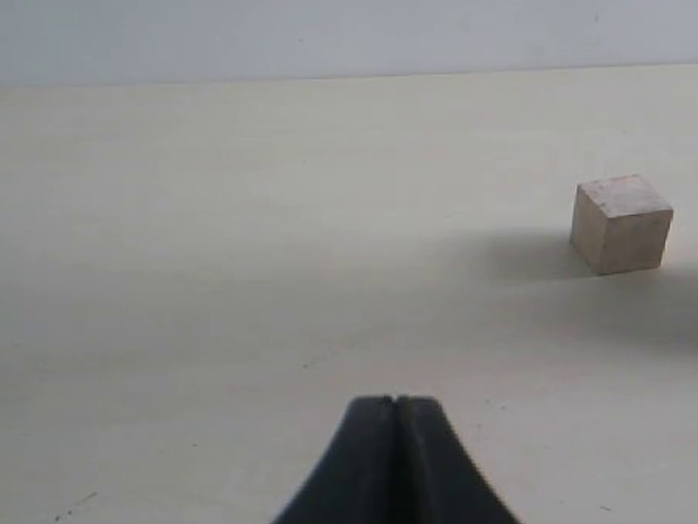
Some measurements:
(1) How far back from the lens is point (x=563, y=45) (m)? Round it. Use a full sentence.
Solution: The estimated depth of point (x=563, y=45) from the camera is 0.65 meters.
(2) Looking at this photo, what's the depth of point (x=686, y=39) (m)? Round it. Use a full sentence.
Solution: The z-distance from the camera to point (x=686, y=39) is 0.65 meters.
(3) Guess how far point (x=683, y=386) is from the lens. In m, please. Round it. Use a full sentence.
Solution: Relative to the camera, point (x=683, y=386) sits at a depth of 0.36 meters.
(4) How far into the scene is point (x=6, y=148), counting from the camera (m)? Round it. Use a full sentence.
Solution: From the viewpoint of this photo, point (x=6, y=148) is 0.58 meters away.
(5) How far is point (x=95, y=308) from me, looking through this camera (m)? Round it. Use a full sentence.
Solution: Seen from the camera, point (x=95, y=308) lies at a depth of 0.43 meters.
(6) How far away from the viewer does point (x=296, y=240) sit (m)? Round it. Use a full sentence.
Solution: The distance from the camera to point (x=296, y=240) comes out to 0.47 meters.
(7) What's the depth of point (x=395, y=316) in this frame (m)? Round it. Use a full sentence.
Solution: Point (x=395, y=316) is at a depth of 0.41 meters.
